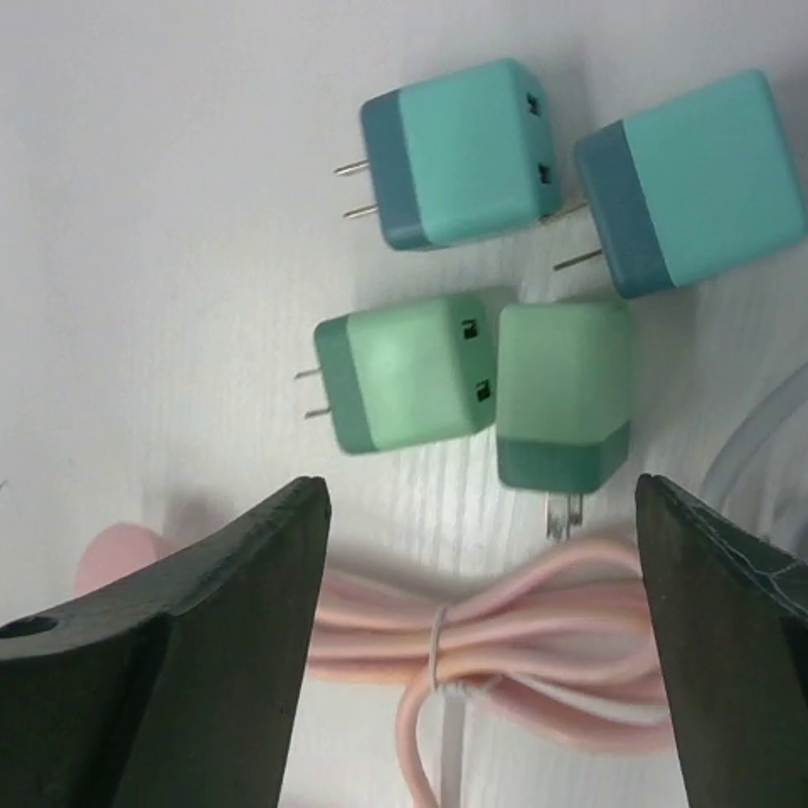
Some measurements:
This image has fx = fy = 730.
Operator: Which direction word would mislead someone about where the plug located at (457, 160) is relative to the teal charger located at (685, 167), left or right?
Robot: Right.
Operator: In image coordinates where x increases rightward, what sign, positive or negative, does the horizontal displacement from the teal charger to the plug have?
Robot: Negative.
